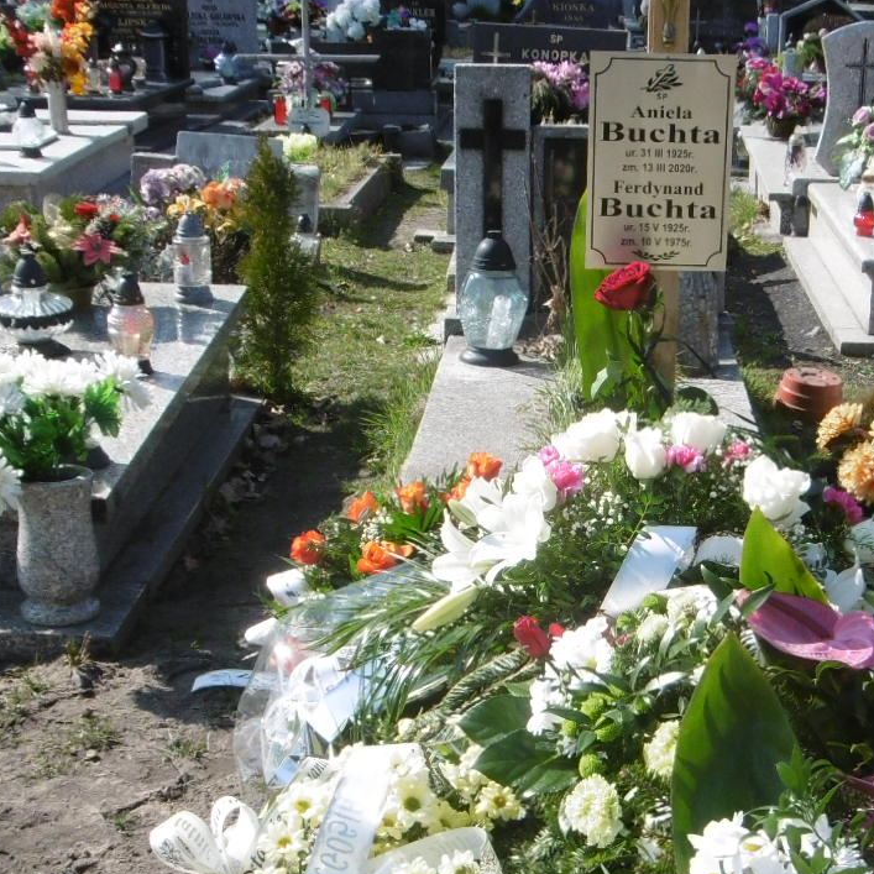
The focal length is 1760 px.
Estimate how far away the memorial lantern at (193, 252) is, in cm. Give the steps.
Edges: (188, 212), (192, 305)
Physical size: about 26.0 cm
Size in the image = sqrt((192 - 188)^2 + (305 - 212)^2) = 93 px
Distance from the camera = focal length * physical size / size in the image = 1760 * 26.0 / 93 = 492.0 cm
